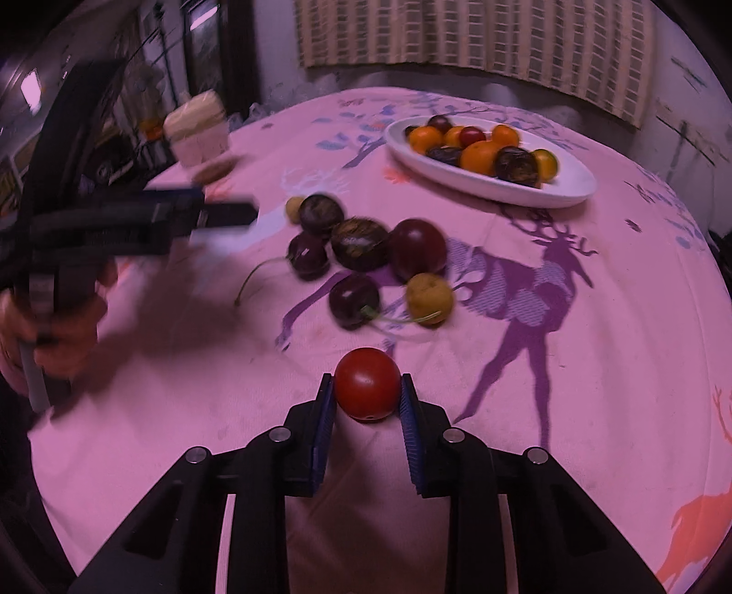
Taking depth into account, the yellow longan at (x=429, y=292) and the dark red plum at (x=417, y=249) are 2.9 cm apart.
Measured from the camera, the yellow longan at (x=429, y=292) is 14.0 cm away.
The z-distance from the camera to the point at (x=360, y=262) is 17.7 cm.
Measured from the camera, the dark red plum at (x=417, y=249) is 15.4 cm away.
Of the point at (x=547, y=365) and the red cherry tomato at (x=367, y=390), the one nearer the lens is the red cherry tomato at (x=367, y=390).
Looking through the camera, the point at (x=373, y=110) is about 43.7 cm away.
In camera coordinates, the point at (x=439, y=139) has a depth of 25.9 cm.
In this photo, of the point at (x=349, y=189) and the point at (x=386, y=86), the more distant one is the point at (x=386, y=86).
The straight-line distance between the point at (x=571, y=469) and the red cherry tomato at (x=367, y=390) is 10.9 cm.
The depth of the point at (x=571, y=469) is 9.3 cm.
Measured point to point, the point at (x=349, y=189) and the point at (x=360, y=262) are 11.1 cm apart.
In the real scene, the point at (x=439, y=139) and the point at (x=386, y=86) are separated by 102.0 cm, point to point.
